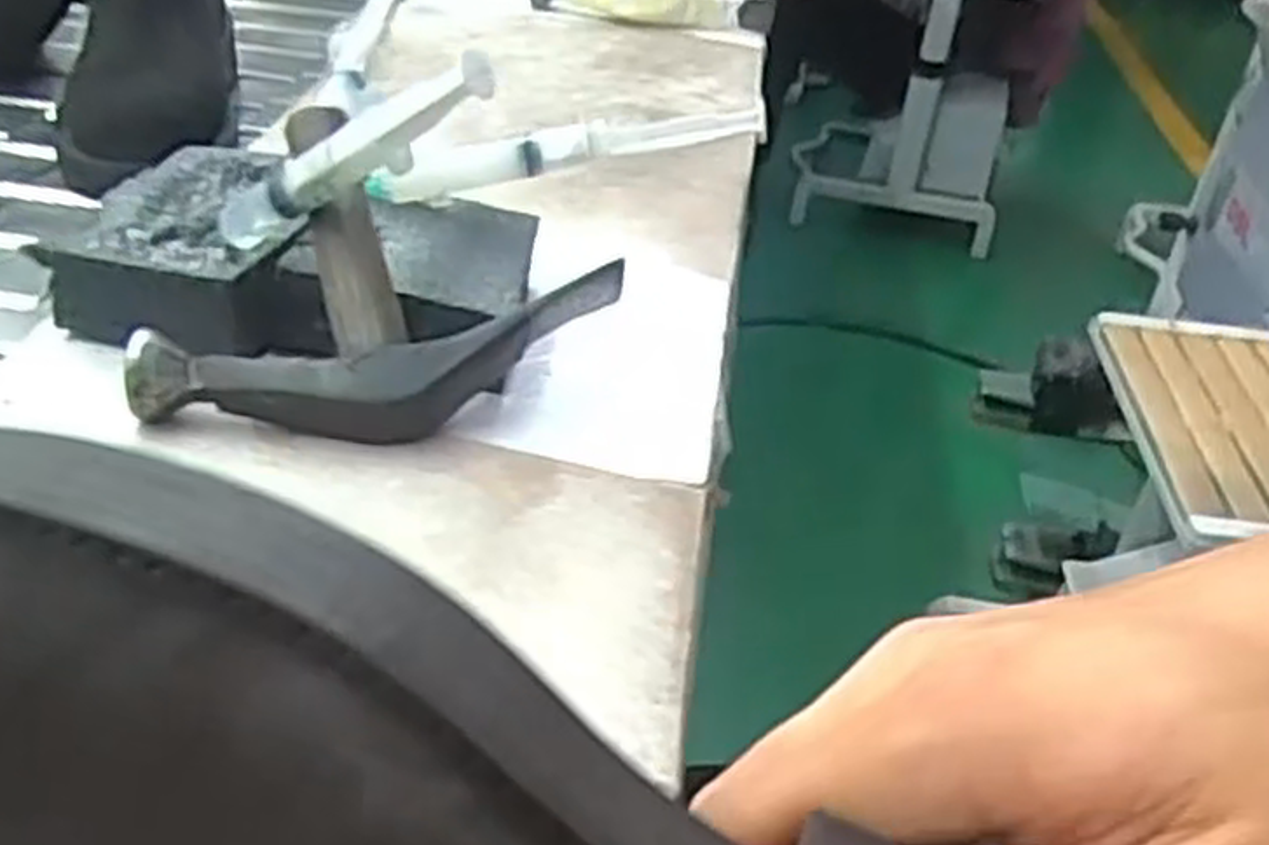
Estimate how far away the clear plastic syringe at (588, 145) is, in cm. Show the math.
Edges: (367, 188), (763, 117)
Actual size ≈ 15.5 cm
Size in the image = sqrt((763 - 367)^2 + (188 - 117)^2) = 402 px
Focal length ≈ 1250 px
Depth = focal length * actual size / size in the image = 1250 * 15.5 / 402 = 48.2 cm
